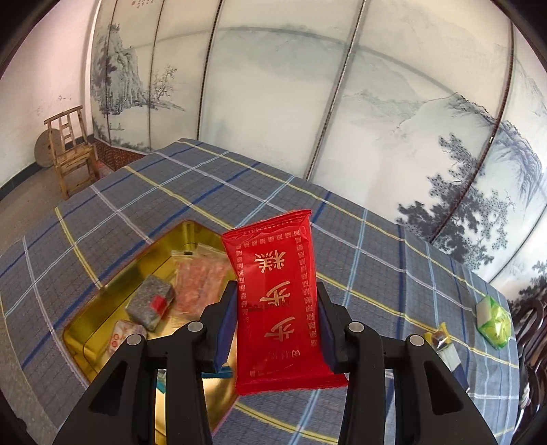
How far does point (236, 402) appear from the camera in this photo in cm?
16.4

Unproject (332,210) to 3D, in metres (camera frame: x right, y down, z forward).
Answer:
(0.132, -0.050, 0.469)

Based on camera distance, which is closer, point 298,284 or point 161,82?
point 298,284

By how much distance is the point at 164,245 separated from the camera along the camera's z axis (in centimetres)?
25.1

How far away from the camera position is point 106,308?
0.18m

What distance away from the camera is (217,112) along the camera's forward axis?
27.20 inches

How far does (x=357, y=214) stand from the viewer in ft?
1.58

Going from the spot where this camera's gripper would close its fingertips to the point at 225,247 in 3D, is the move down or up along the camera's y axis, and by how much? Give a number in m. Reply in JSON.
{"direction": "up", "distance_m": 0.027}

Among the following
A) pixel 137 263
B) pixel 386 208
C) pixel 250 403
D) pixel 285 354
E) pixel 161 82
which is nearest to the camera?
pixel 285 354

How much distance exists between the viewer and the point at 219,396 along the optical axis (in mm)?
165

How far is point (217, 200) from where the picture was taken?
1.310ft

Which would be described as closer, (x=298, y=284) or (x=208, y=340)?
(x=208, y=340)

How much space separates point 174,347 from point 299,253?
8.0cm

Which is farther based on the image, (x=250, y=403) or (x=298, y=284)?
(x=250, y=403)

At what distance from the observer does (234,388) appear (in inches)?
6.92

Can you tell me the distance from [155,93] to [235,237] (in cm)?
116.0

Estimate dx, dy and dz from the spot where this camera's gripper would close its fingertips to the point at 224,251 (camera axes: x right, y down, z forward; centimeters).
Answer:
(-6.7, -1.1, 14.3)

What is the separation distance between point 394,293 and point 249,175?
414 millimetres

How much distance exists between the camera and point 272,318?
0.10 meters

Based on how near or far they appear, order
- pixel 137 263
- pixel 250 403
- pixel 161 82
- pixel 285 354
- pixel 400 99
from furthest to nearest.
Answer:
pixel 161 82 > pixel 400 99 > pixel 137 263 > pixel 250 403 > pixel 285 354

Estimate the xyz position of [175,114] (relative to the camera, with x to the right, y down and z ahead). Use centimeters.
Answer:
(-46.9, -55.4, 80.2)

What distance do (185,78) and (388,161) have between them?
0.86m

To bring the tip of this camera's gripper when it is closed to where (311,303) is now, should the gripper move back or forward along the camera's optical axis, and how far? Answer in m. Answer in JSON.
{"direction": "back", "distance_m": 0.028}

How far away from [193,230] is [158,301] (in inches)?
4.42

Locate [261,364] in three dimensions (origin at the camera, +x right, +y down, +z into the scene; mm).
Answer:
(-7, 68, 92)

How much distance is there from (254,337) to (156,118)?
47.96 inches

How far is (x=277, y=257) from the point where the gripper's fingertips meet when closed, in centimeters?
2.4
